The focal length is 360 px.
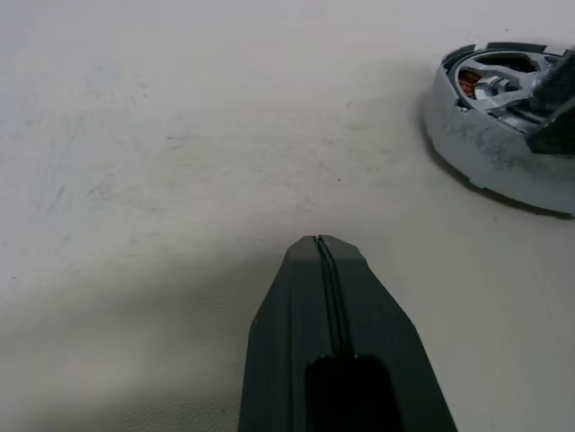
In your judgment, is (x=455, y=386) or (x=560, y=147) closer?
(x=455, y=386)

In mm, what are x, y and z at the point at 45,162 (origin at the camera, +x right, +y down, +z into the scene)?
(-97, -22, 140)

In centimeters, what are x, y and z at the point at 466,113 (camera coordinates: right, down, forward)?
(6.7, -3.9, 13.2)

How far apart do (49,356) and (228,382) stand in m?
0.047

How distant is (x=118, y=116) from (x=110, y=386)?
0.124m

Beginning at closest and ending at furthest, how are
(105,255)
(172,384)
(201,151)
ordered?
(172,384) → (105,255) → (201,151)

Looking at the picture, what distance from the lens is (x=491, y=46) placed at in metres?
0.166

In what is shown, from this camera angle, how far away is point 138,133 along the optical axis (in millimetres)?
155

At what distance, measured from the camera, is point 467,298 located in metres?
0.104

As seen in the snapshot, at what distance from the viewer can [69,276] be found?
105mm

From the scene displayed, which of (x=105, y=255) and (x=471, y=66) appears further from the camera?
(x=471, y=66)

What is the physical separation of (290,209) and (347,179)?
0.028 m

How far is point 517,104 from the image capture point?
0.455ft

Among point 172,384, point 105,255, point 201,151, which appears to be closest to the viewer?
point 172,384

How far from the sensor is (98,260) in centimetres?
10.9

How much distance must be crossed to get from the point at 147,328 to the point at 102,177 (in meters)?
0.069

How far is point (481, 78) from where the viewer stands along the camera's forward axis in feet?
0.506

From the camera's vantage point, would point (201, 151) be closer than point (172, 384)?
No

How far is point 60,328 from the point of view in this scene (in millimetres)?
94

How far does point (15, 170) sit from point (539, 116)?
20.4 centimetres

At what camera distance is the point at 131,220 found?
0.121 m

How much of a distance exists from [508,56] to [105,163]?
0.608 ft

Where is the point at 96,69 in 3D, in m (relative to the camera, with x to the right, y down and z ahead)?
(-0.107, -0.083, 0.195)
